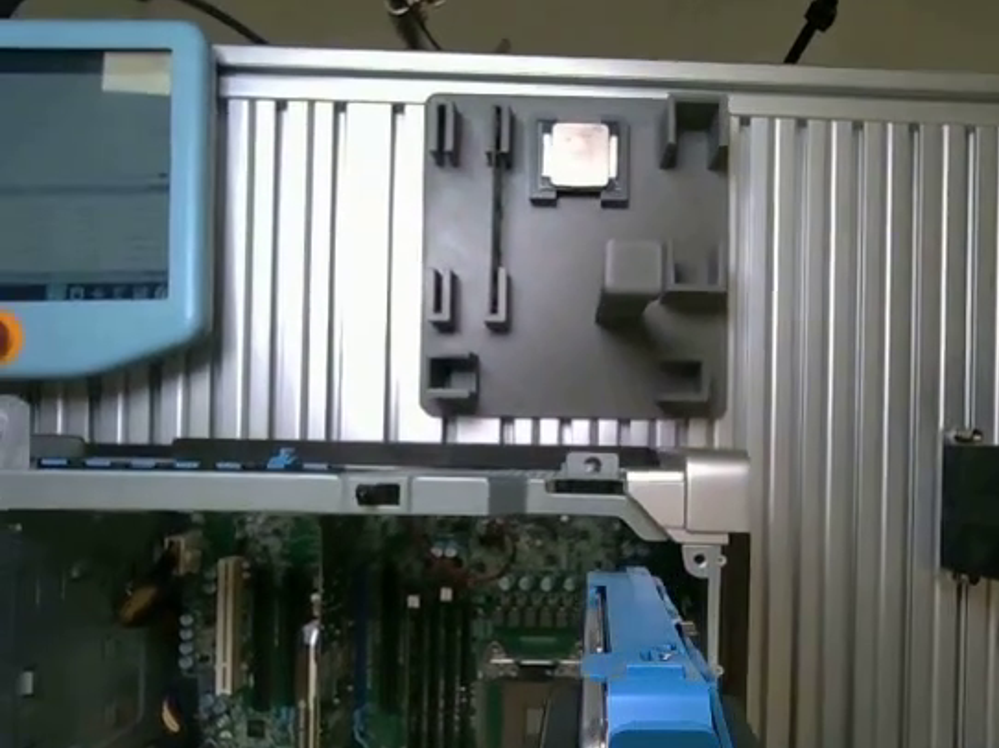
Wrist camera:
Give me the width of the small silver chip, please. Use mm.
49 millimetres
